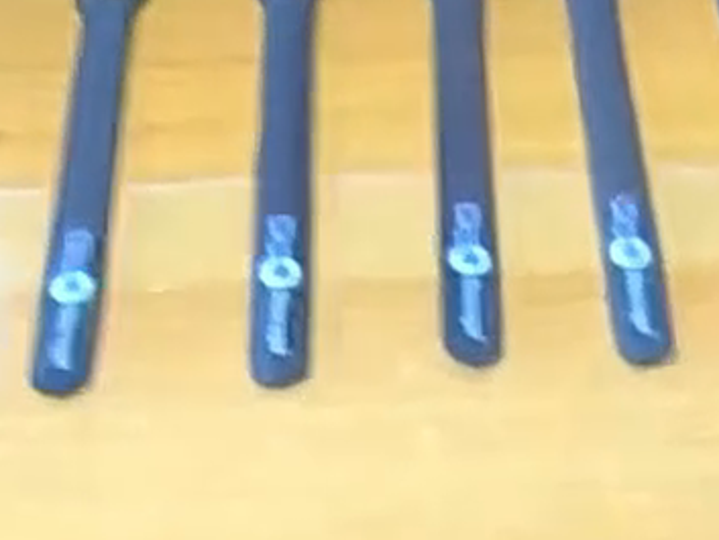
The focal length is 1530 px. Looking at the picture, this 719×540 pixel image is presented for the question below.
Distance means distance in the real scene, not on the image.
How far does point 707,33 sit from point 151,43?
0.206m

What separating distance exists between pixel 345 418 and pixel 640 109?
0.521ft

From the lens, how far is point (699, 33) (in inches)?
21.66

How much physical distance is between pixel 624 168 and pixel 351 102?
0.100 metres

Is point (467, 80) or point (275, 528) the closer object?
point (275, 528)

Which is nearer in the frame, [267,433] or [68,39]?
[267,433]

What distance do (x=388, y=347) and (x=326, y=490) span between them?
0.051 metres

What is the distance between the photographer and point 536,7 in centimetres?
57.5

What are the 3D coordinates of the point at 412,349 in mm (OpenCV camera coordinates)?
(16, 24, 473)

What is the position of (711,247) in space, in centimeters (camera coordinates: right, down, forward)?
(11.4, -0.7, 48.8)

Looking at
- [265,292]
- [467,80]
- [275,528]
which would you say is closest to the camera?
[275,528]

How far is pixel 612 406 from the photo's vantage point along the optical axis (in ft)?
1.491

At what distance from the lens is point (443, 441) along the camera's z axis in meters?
0.454

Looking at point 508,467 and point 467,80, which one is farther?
point 467,80

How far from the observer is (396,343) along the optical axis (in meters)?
0.475

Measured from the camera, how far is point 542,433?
1.483ft

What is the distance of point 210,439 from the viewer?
0.464 meters

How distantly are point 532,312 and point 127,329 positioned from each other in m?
0.127

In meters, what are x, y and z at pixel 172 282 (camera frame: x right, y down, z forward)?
(-0.060, 0.004, 0.498)

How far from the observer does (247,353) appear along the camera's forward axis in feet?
1.568

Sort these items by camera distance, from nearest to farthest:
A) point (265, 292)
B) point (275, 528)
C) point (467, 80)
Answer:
point (275, 528), point (265, 292), point (467, 80)

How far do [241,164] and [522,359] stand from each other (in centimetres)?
12.6

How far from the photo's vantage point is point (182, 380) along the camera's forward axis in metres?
0.477
